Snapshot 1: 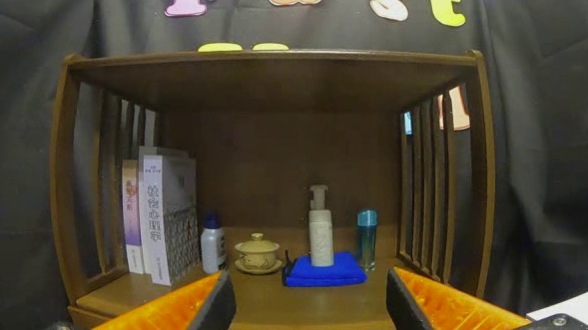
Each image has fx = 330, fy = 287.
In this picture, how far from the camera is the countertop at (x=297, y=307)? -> 17 inches.
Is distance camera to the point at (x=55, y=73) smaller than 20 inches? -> No.
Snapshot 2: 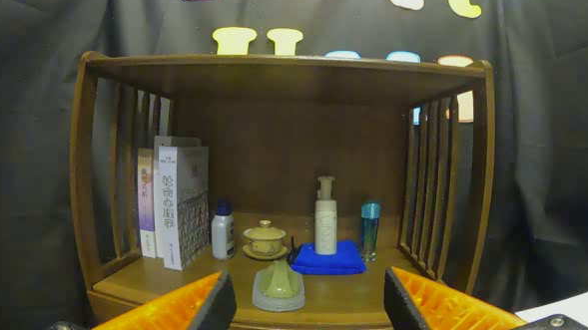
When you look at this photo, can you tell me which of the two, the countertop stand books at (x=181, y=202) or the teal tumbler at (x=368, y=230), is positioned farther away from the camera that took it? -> The teal tumbler.
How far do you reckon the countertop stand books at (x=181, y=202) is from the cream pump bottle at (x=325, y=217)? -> 11 inches.
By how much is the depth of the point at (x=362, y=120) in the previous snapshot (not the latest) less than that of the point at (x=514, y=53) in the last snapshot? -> 14 inches.
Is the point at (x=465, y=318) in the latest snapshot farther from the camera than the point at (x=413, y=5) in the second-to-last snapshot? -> No.
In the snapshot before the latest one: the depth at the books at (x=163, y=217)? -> 19 inches.
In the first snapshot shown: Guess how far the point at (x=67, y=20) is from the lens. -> 36 inches.
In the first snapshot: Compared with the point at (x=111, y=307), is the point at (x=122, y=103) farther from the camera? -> Yes.
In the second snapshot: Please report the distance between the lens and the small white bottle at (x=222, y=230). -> 23 inches.
